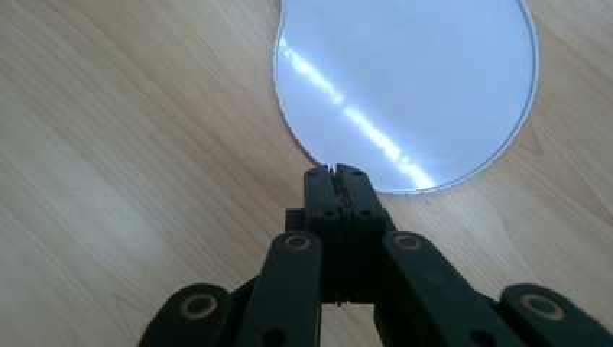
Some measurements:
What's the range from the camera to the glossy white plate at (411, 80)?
204 millimetres
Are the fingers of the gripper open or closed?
They are closed.
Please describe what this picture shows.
The picture shows a black robotic gripper above a light wood-grain surface, on which a rounded, glossy, pale white object lies.
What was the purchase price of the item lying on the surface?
The photo cannot show its price.
